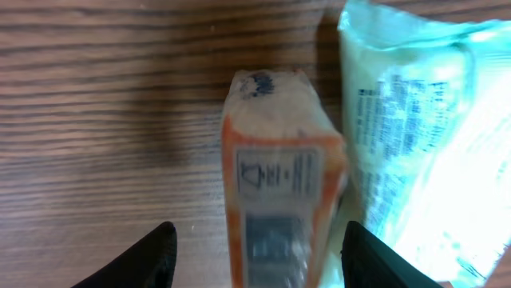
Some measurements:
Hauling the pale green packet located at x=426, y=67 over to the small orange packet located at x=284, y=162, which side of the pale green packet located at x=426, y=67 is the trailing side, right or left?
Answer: right
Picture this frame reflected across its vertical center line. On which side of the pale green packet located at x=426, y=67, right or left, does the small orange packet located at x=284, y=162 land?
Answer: right
